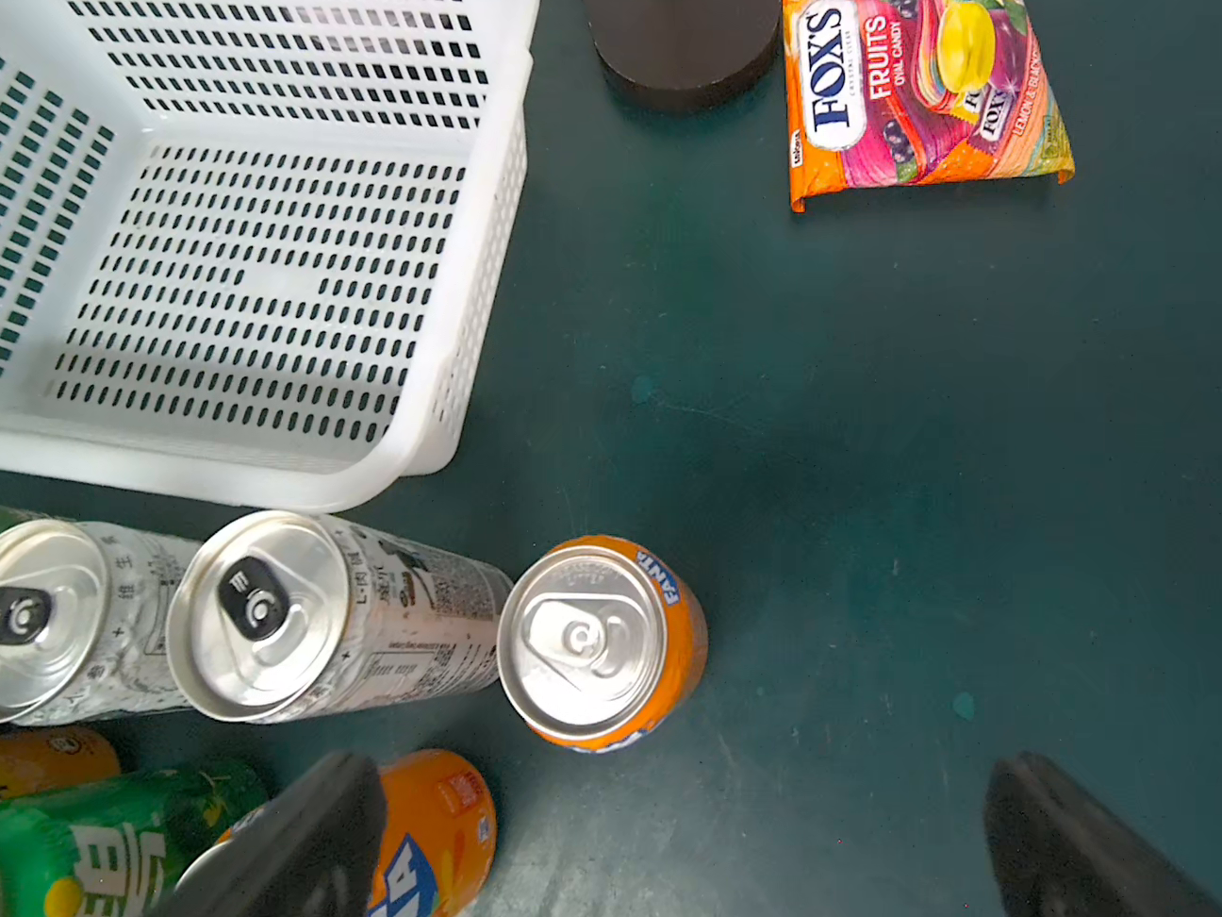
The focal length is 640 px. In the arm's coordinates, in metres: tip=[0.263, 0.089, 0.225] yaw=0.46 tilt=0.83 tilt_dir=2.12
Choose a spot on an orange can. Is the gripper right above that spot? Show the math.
Orange can: at (605, 631)
Spot straight below the gripper: (716, 726)
Offset right in the picture: about -0.033 m
Offset up in the picture: about 0.031 m
Picture right, in the arm's axes = (cos(yaw), sin(yaw)) = (cos(0.46), sin(0.46)) = (0.896, 0.444)
Picture up, in the arm's axes = (-sin(yaw), cos(yaw)) = (-0.444, 0.896)
Move = offset right * picture right + offset up * picture up = -0.033 * (0.896, 0.444) + 0.031 * (-0.444, 0.896) = (-0.043, 0.013) m
Target = tip + move = (0.263, 0.089) + (-0.043, 0.013) = (0.220, 0.102) m
Distance to move = sqrt((-0.043)^2 + 0.013^2) = 0.045 m
Lined up (within 0.02 m)? 0.045 >= 0.02, so no
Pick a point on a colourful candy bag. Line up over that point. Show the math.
Colourful candy bag: at (919, 101)
Spot straight below the gripper: (716, 726)
Offset right in the picture: about 0.118 m
Offset up in the picture: about 0.303 m
Picture right, in the arm's axes = (cos(yaw), sin(yaw)) = (cos(0.46), sin(0.46)) = (0.896, 0.444)
Picture up, in the arm's axes = (-sin(yaw), cos(yaw)) = (-0.444, 0.896)
Move = offset right * picture right + offset up * picture up = 0.118 * (0.896, 0.444) + 0.303 * (-0.444, 0.896) = (-0.029, 0.324) m
Target = tip + move = (0.263, 0.089) + (-0.029, 0.324) = (0.234, 0.413) m
Distance to move = sqrt((-0.029)^2 + 0.324^2) = 0.325 m
Lined up before the move (within 0.02 m)? 0.325 >= 0.02, so no
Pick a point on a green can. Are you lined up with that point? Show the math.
Green can: at (2, 899)
Spot straight below the gripper: (716, 726)
Offset right in the picture: about -0.220 m
Offset up in the picture: about -0.045 m
Picture right, in the arm's axes = (cos(yaw), sin(yaw)) = (cos(0.46), sin(0.46)) = (0.896, 0.444)
Picture up, in the arm's axes = (-sin(yaw), cos(yaw)) = (-0.444, 0.896)
Move = offset right * picture right + offset up * picture up = -0.220 * (0.896, 0.444) + (-0.045) * (-0.444, 0.896) = (-0.177, -0.138) m
Target = tip + move = (0.263, 0.089) + (-0.177, -0.138) = (0.086, -0.049) m
Distance to move = sqrt((-0.177)^2 + (-0.138)^2) = 0.224 m
Lined up (within 0.02 m)? 0.224 >= 0.02, so no
